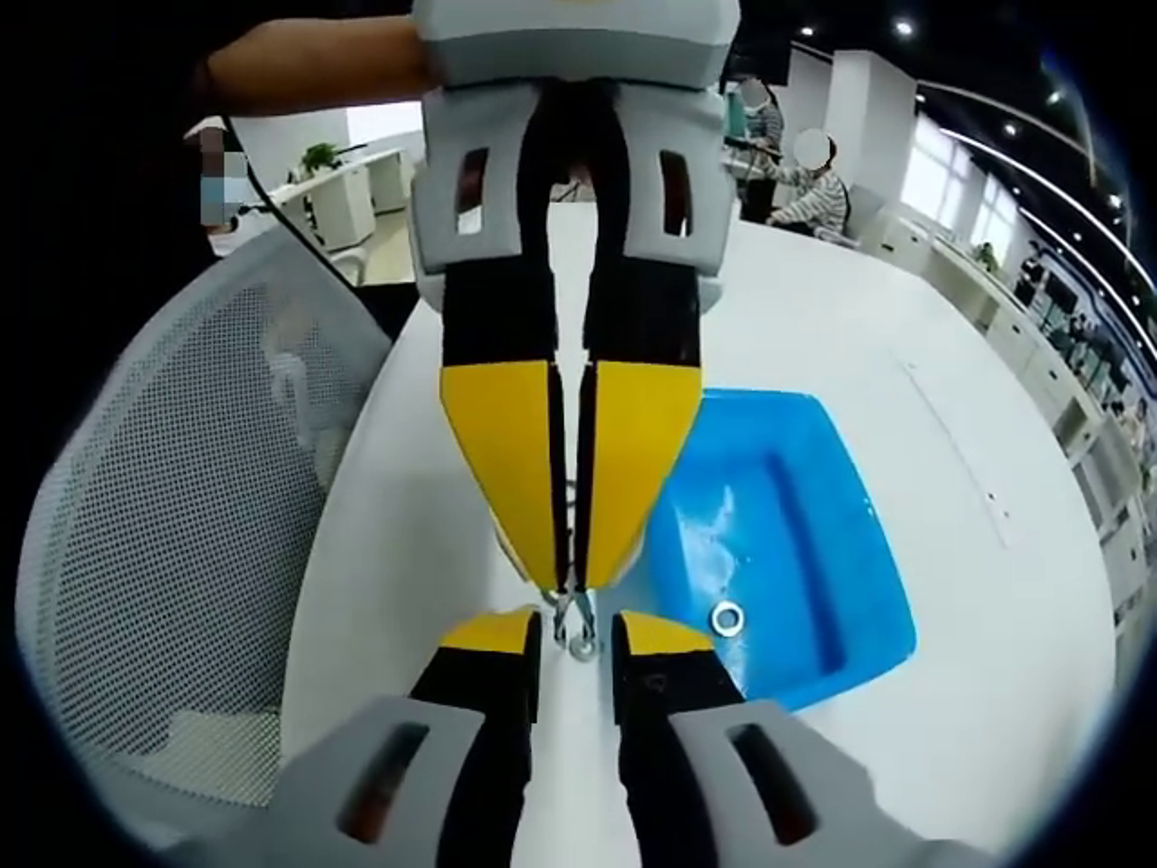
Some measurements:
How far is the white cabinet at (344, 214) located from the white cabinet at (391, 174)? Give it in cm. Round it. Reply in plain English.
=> About 88 centimetres, straight-line.
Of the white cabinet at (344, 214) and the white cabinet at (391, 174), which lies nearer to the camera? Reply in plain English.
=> Going with the white cabinet at (344, 214).
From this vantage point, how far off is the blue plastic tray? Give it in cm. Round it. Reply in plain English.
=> The blue plastic tray sits about 21 centimetres away.
